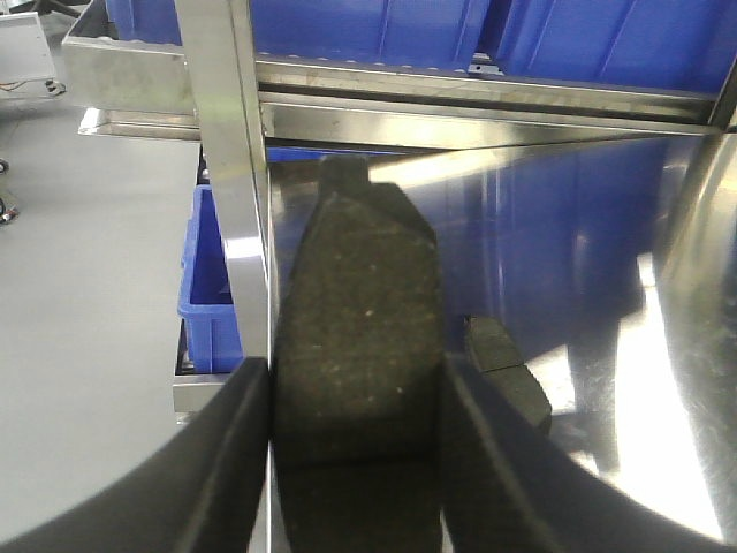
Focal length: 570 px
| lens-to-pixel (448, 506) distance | 10.0 cm. |
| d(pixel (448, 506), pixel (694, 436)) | 34.3 cm. |
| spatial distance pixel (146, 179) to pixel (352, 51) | 144.9 cm. |
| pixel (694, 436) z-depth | 36.8 cm. |
